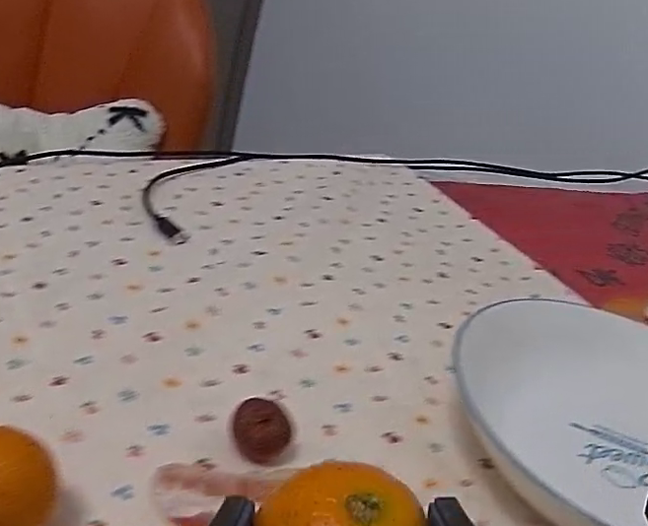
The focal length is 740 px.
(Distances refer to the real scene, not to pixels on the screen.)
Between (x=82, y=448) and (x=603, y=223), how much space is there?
61.4 centimetres

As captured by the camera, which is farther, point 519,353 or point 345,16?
point 345,16

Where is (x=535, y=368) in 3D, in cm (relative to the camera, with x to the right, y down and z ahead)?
(11.5, 5.7, 38.6)

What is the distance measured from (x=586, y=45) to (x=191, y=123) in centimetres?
62.4

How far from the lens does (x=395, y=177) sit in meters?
0.68

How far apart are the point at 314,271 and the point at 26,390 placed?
216mm

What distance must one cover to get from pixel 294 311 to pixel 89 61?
62.5 cm

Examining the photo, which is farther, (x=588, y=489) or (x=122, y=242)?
(x=122, y=242)

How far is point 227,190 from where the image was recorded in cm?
56.3

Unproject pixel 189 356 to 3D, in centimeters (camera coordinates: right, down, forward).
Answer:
(-6.5, 4.5, 35.2)

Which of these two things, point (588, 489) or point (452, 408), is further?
point (452, 408)

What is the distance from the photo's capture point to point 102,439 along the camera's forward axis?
0.934 feet

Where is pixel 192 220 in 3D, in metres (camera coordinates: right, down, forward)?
(-0.090, -0.030, 0.499)

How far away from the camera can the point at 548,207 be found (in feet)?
2.41

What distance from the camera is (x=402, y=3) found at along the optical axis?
1408 mm

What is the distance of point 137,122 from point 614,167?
0.68 metres

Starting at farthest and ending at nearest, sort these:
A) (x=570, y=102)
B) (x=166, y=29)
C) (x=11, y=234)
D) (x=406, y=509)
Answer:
(x=570, y=102)
(x=166, y=29)
(x=11, y=234)
(x=406, y=509)

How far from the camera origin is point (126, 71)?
88.7 cm

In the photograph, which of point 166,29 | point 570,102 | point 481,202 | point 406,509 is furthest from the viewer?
point 570,102

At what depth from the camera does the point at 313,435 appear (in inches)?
12.58

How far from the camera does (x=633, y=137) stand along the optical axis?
100.7 centimetres

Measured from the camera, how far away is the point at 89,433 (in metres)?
0.29

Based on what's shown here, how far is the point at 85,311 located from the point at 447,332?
0.21 m
